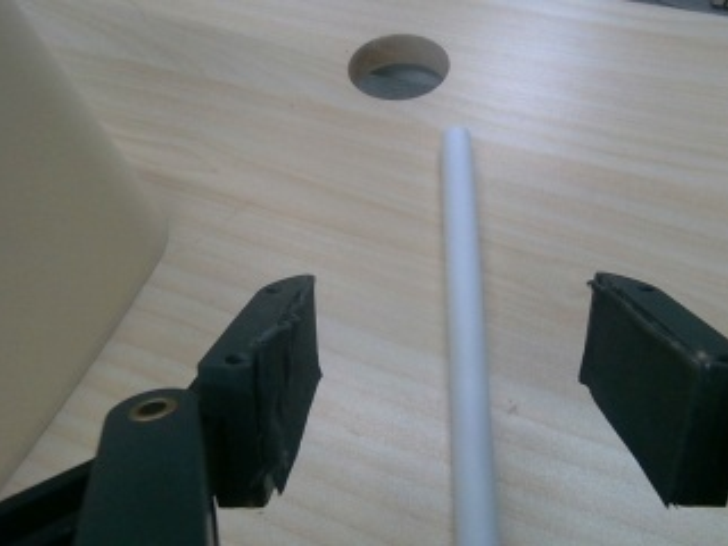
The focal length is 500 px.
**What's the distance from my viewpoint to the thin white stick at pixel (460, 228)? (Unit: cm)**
18.3 cm.

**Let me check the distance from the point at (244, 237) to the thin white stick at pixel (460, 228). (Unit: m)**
0.086 m.

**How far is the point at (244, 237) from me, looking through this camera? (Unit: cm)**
20.2 cm.

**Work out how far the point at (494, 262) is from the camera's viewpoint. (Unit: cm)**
18.2 cm.

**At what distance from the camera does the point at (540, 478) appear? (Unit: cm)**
14.5 cm.

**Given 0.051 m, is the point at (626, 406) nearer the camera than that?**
No.

